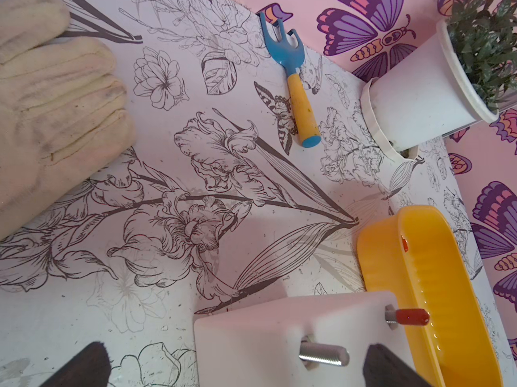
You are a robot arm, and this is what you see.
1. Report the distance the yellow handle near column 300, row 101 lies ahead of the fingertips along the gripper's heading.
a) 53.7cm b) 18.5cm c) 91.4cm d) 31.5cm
d
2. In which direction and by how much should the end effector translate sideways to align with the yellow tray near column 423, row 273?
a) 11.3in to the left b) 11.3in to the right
b
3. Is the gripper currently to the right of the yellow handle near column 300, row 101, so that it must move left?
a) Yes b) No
b
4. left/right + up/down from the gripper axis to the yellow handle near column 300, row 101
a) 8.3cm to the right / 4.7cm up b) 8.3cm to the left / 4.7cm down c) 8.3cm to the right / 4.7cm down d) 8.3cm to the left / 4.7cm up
a
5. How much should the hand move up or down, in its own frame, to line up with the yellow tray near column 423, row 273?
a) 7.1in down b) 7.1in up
a
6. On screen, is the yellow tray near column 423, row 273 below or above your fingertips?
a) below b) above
b
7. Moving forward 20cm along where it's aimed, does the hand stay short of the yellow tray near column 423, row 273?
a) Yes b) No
a
